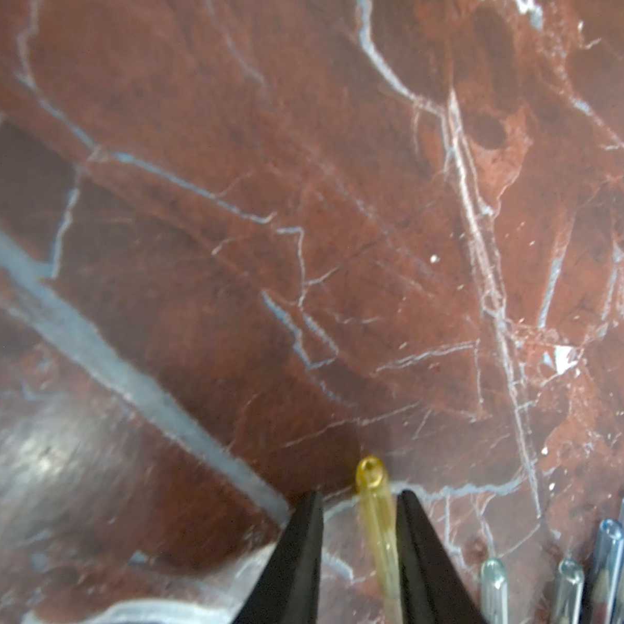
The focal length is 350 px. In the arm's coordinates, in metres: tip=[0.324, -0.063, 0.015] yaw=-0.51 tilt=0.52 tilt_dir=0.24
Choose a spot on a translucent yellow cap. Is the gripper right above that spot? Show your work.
Translucent yellow cap: pixel (377, 519)
Where the gripper would land: (350, 496)
Offset right in the picture ≈ 0.009 m
Offset up in the picture ≈ -0.008 m
Picture right, in the arm's axes = (cos(yaw), sin(yaw)) = (cos(-0.51), sin(-0.51)) = (0.873, -0.488)
Picture up, in the arm's axes = (-sin(yaw), cos(yaw)) = (0.488, 0.873)
Move = offset right × picture right + offset up × picture up = 0.009 × (0.873, -0.488) + (-0.008) × (0.488, 0.873) = (0.004, -0.011) m
New position = tip + move = (0.324, -0.063) + (0.004, -0.011) = (0.328, -0.074) m
Distance to move = √(0.004² + (-0.011)²) = 0.012 m
Lined up (within 0.02 m)? 0.012 < 0.02, so yes
